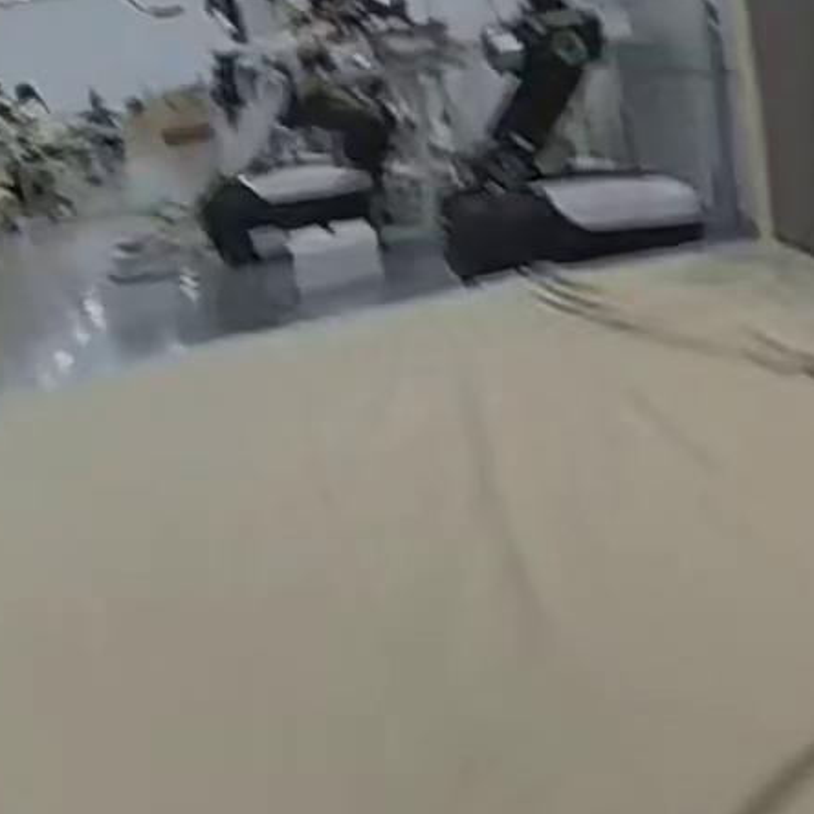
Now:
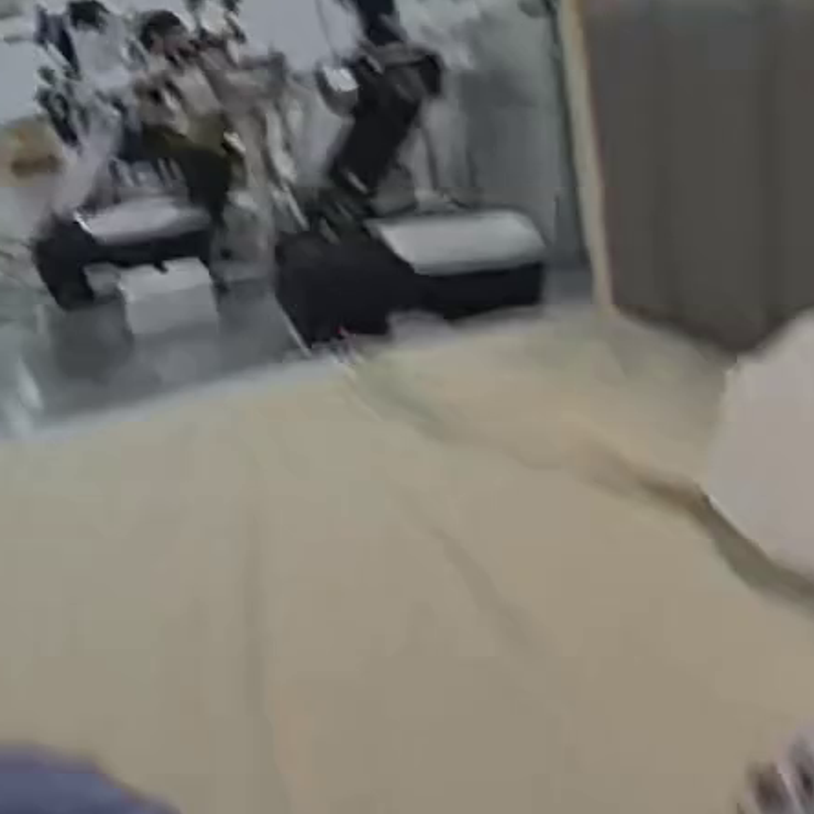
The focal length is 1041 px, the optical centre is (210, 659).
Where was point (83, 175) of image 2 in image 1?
[246, 139]
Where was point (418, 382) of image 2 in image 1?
[596, 292]
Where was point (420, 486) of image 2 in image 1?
[610, 368]
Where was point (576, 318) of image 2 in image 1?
[740, 249]
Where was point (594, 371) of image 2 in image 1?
[759, 286]
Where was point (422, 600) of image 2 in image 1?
[621, 445]
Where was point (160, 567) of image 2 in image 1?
[385, 425]
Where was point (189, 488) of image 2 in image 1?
[402, 371]
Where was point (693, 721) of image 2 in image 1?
out of view
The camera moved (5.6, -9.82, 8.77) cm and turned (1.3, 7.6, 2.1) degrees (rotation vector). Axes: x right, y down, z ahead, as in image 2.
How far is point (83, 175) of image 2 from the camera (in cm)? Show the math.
Same point in image 1: (246, 139)
Lens distortion: too large to triangulate
Depth ≈ 386.4 cm
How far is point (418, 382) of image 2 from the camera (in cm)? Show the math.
Same point in image 1: (596, 292)
Lens distortion: too large to triangulate
Depth ≈ 90.7 cm
